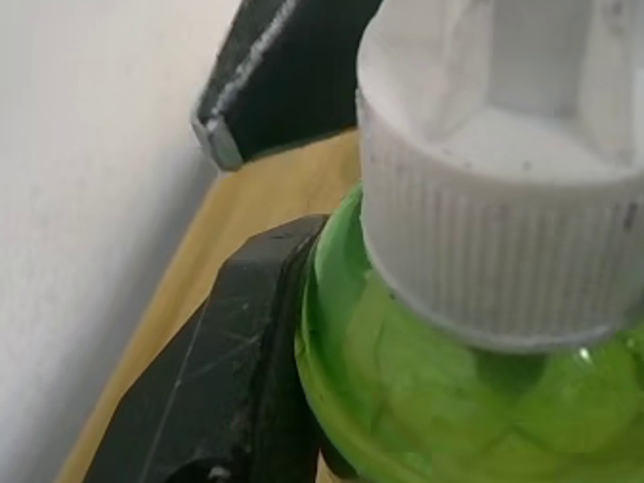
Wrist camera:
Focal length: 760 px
Report the depth value at the spot at pixel (x=595, y=371). Use a full sentence.
Answer:
The distance from the camera to the spot at pixel (x=595, y=371) comes out to 5.9 cm.
dist the spot at pixel (x=595, y=371) to the spot at pixel (x=48, y=365)? Use a full sentence.
Answer:
The spot at pixel (x=48, y=365) lies at a distance from the spot at pixel (x=595, y=371) of about 27.2 cm.
Can you see whether the spot at pixel (x=526, y=461) or the spot at pixel (x=123, y=218) is farther from the camera? Use a full sentence.
Answer:
Of the spot at pixel (x=526, y=461) and the spot at pixel (x=123, y=218), the camera is farther from the spot at pixel (x=123, y=218).
farther from camera: the spot at pixel (x=48, y=365) or the spot at pixel (x=339, y=336)? Use a full sentence.
Answer:
From the camera's viewpoint, the farther of the spot at pixel (x=48, y=365) and the spot at pixel (x=339, y=336) is the spot at pixel (x=48, y=365).
Compute the depth of the spot at pixel (x=197, y=367) in camera coordinates. Use a full sentence.
Answer:
By my estimate, the spot at pixel (x=197, y=367) is 6.6 cm from the camera.
depth of the spot at pixel (x=323, y=46)
Use a full sentence.
Answer:
From where the picture was taken, the spot at pixel (x=323, y=46) is about 6.5 cm away.
How far off is the spot at pixel (x=526, y=461) from the spot at pixel (x=323, y=46)? Use a full sentence.
Answer:
The estimated distance from the spot at pixel (x=526, y=461) to the spot at pixel (x=323, y=46) is 3.8 cm.
